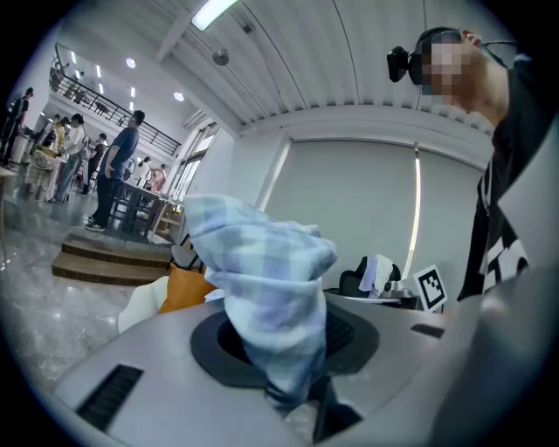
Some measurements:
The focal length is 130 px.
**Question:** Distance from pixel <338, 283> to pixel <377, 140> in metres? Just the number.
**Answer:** 1.762

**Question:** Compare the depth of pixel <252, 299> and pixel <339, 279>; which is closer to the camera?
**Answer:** pixel <252, 299>

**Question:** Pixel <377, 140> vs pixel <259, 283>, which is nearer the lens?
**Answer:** pixel <259, 283>

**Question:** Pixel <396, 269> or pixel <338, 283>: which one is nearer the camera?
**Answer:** pixel <396, 269>

